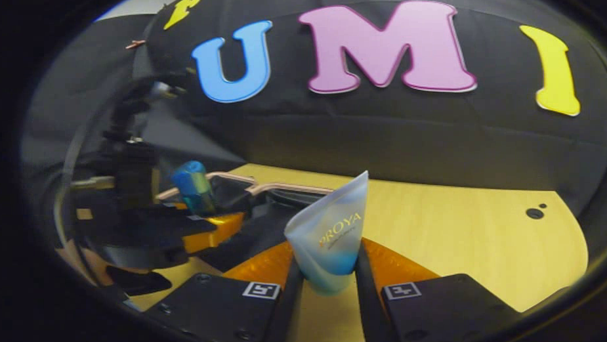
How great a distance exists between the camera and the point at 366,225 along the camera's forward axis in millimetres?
401

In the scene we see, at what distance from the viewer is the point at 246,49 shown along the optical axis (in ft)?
1.588

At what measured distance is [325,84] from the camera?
44.7 centimetres

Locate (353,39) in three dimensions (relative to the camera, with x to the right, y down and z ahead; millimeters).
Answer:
(99, -326, 351)

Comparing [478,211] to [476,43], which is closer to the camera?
[476,43]

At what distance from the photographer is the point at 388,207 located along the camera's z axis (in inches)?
17.38

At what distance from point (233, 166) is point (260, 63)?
1.534ft

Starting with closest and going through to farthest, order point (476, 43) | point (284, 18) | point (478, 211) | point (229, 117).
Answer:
point (476, 43), point (478, 211), point (284, 18), point (229, 117)

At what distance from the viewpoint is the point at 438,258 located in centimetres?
26.7

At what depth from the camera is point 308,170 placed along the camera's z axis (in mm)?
665

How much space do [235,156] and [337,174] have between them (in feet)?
1.328

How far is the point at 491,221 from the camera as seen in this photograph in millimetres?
294

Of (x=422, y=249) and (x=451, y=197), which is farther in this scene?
(x=451, y=197)

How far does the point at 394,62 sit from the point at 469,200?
16.29 inches

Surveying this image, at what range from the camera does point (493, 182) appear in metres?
0.370

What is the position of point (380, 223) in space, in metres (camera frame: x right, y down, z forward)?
(0.159, 0.127, 0.398)

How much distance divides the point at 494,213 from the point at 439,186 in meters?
0.186

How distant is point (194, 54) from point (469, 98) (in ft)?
2.690

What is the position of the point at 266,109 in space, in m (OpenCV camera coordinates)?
(-0.113, -0.202, 0.573)

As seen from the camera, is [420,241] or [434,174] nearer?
[420,241]

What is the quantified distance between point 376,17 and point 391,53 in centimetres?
10.4

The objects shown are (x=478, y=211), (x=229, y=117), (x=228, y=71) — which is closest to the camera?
(x=478, y=211)

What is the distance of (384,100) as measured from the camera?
1.333 feet
